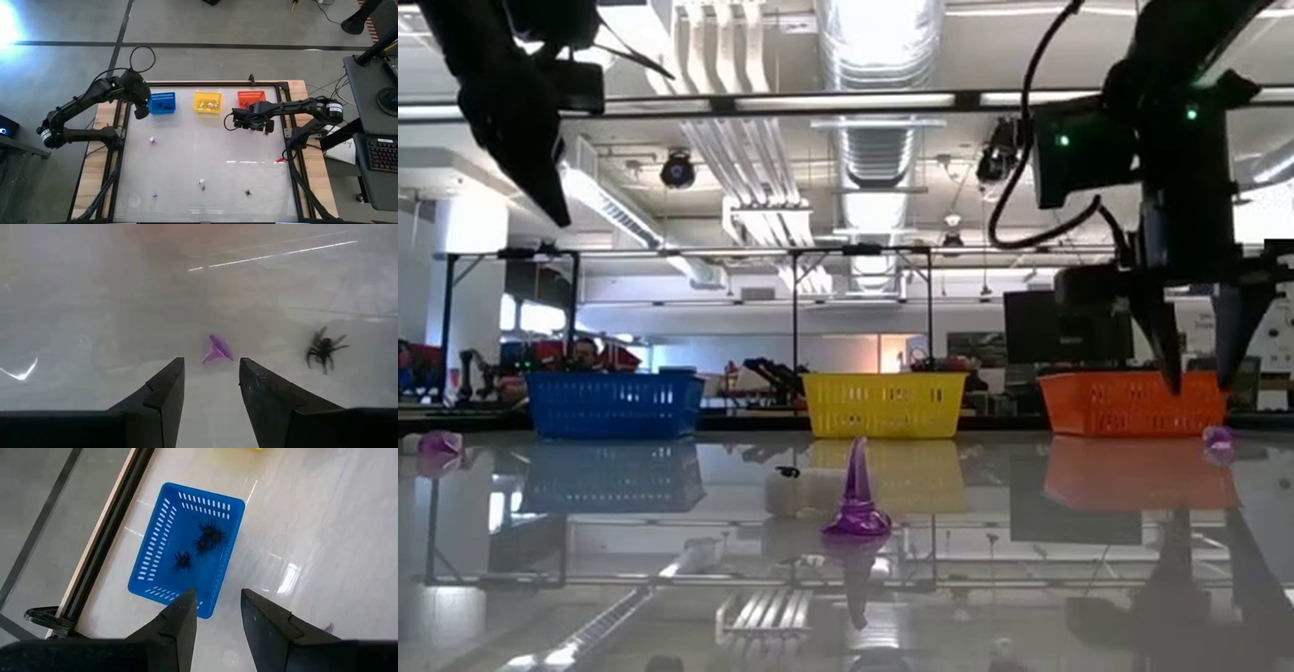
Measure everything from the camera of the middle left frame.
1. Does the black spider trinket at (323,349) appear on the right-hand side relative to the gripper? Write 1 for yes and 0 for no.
1
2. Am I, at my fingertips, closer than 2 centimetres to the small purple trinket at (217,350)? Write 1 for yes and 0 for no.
0
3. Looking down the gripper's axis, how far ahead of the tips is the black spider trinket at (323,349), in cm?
4.4 centimetres
